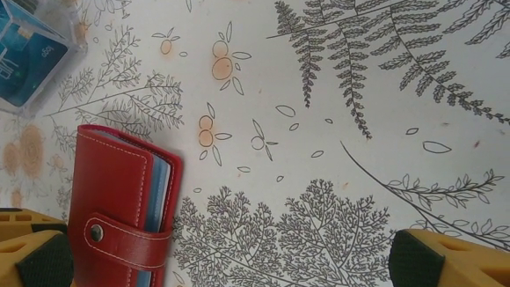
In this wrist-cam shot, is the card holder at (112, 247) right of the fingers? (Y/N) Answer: N
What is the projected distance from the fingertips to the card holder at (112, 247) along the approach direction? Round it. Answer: about 0.07 meters
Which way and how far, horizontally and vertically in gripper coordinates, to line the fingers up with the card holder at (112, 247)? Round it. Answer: left: 0.07 meters; down: 0.07 meters
